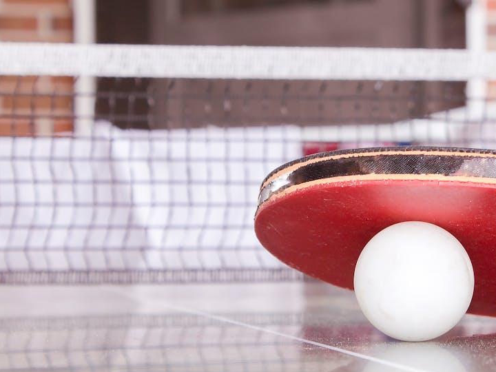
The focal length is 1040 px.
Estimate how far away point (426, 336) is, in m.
0.354
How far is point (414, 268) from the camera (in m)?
0.338
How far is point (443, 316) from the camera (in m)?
0.346
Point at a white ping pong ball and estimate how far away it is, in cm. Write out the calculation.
Location: (413, 281)
Endpoints: (371, 238), (455, 324)
Size in the image = √((455 - 371)² + (324 - 238)²) = 120 px
Real size ≈ 4.0 cm
Depth = focal length · real size / size in the image = 1040 · 4.0 / 120 = 34.7 cm
